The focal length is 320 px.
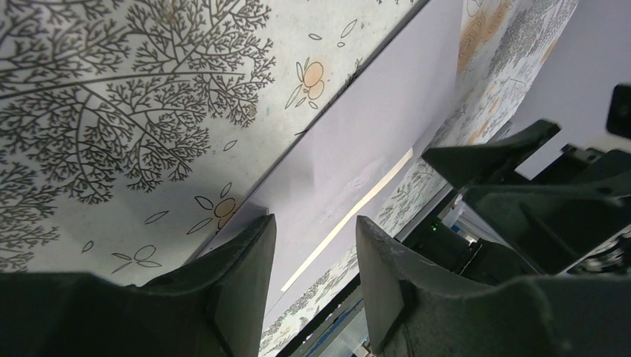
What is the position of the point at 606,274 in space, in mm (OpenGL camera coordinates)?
(230, -73, -252)

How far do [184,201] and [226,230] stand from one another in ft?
0.099

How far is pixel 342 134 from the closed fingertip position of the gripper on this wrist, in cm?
4.6

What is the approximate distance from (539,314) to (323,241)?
19.3 centimetres

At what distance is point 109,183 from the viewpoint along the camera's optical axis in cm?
8.4

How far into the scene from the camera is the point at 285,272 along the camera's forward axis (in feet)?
0.670

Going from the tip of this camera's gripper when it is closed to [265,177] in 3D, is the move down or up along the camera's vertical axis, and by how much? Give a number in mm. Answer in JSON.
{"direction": "up", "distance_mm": 21}

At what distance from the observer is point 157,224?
10.4cm

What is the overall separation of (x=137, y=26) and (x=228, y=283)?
60 millimetres

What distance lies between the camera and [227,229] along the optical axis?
133 mm

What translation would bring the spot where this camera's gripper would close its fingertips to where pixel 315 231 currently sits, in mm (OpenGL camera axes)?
(1, -13, -53)

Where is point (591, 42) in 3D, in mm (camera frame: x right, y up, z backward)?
(411, 208, -474)

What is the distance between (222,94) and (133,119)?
0.025 metres

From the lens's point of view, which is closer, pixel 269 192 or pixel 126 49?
pixel 126 49

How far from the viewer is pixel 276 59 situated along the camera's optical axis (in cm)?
10.2

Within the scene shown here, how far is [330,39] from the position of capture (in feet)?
0.380

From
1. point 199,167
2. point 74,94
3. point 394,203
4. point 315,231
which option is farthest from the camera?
point 394,203

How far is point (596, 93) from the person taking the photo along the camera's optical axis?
50.7 cm

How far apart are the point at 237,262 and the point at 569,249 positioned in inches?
8.76

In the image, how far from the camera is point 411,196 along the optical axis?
0.341 m

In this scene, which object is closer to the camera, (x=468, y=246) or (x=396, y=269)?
(x=396, y=269)

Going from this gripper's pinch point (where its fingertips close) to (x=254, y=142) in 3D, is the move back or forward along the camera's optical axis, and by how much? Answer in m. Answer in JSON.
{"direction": "back", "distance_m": 0.033}

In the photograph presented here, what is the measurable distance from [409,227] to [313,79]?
36.0 cm

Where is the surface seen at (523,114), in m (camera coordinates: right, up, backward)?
(0.392, 0.127, -0.602)

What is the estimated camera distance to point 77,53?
0.209 feet

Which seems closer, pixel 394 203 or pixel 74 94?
pixel 74 94

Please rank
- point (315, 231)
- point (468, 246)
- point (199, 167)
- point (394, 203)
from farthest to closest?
point (468, 246)
point (394, 203)
point (315, 231)
point (199, 167)
